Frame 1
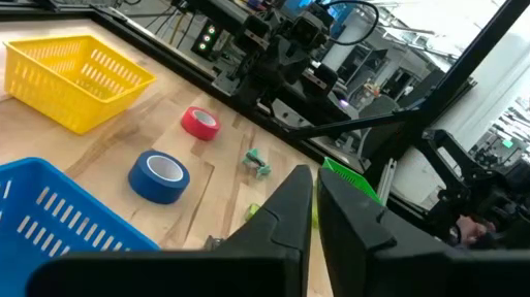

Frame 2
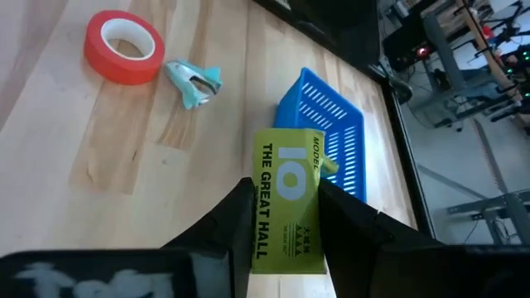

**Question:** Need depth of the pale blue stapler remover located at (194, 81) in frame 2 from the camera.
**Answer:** approximately 10.6 in

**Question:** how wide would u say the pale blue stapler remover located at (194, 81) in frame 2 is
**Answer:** approximately 1.8 in

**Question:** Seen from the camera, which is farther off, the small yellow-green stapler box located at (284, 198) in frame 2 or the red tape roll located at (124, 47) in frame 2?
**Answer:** the red tape roll

